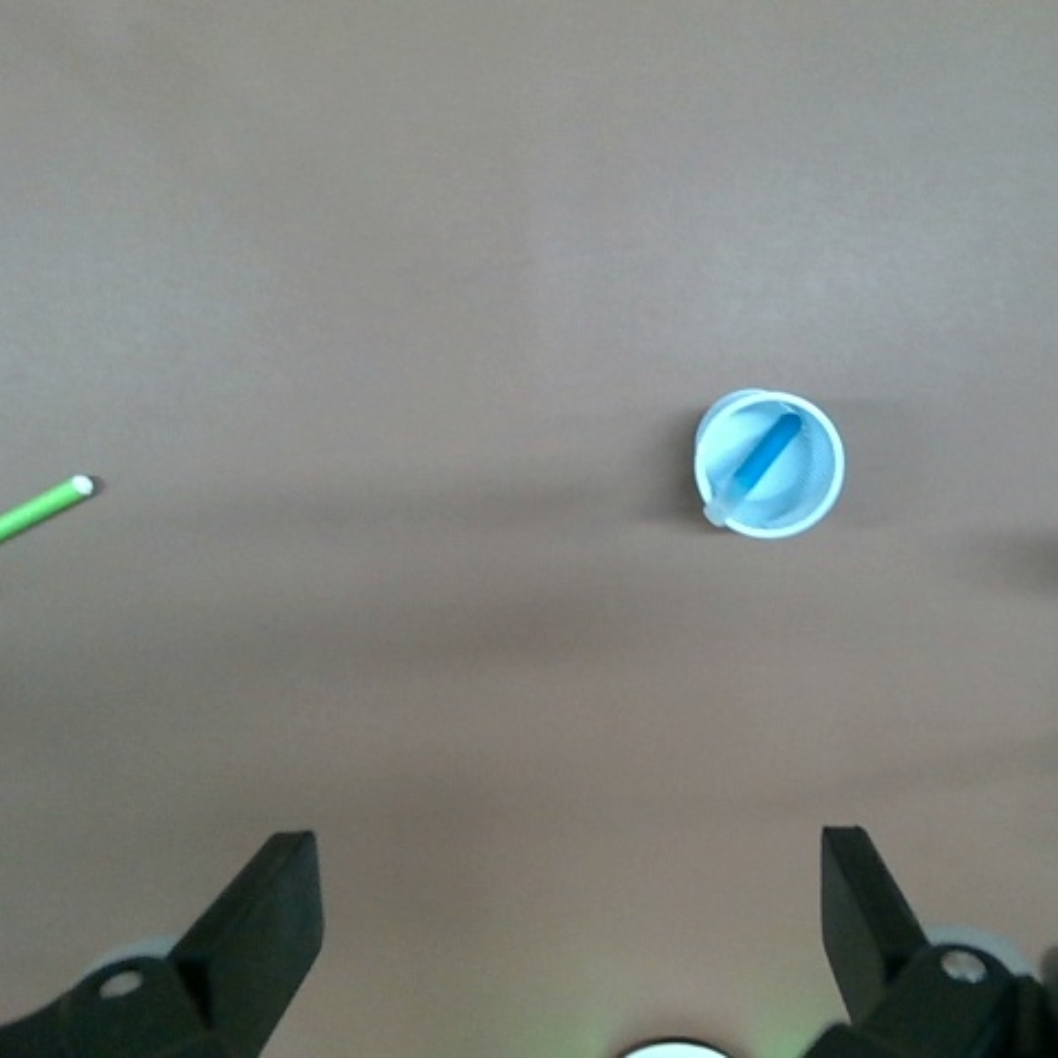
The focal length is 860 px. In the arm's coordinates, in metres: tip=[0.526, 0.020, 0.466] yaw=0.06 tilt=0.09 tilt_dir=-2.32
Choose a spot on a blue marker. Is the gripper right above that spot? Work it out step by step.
Blue marker: pixel (761, 457)
Where the gripper would land: (649, 498)
Offset right in the picture ≈ 0.075 m
Offset up in the picture ≈ 0.036 m
Picture right, in the arm's axes = (cos(yaw), sin(yaw)) = (cos(0.06), sin(0.06)) = (0.998, 0.060)
Picture up, in the arm's axes = (-sin(yaw), cos(yaw)) = (-0.060, 0.998)
Move = offset right * picture right + offset up * picture up = 0.075 * (0.998, 0.060) + 0.036 * (-0.060, 0.998) = (0.073, 0.040) m
Target = tip + move = (0.526, 0.020) + (0.073, 0.040) = (0.599, 0.060) m
Distance to move = sqrt(0.073^2 + 0.040^2) = 0.083 m
Lined up (within 0.02 m)? 0.083 >= 0.02, so no
